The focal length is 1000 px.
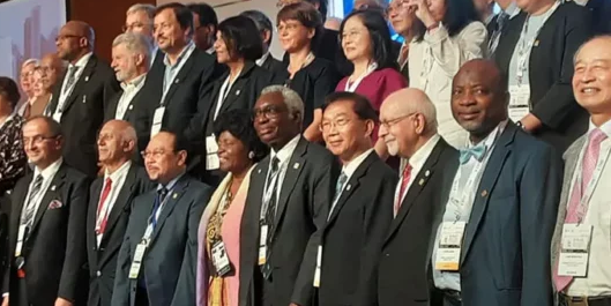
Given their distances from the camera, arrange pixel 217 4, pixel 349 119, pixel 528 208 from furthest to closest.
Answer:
pixel 217 4 > pixel 349 119 > pixel 528 208

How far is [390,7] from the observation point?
15.5ft

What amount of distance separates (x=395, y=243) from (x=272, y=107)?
0.94 meters

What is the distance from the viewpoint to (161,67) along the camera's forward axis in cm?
522

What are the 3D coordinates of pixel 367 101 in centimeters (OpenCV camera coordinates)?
(25, -21, 397)

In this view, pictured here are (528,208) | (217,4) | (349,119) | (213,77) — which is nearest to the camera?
(528,208)

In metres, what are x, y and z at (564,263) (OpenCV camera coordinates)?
(0.77, 0.33, 3.01)

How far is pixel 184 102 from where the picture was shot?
16.4 feet

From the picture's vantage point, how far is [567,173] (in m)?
3.14

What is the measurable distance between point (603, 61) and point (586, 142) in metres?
0.26

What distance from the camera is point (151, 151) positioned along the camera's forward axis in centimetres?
475

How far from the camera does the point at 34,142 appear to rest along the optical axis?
534cm

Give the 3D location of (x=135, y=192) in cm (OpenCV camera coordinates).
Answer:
(-84, 20, 499)

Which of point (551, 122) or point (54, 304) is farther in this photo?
point (54, 304)

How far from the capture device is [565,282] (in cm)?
300

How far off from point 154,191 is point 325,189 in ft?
3.76

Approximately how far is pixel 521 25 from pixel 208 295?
1813 mm

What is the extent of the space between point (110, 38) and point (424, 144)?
5308 mm

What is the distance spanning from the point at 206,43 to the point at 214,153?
104cm

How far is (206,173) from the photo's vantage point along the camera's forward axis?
508cm

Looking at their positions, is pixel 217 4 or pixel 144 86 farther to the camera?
pixel 217 4

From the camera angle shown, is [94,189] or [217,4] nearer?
[94,189]

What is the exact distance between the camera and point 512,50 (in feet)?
12.1
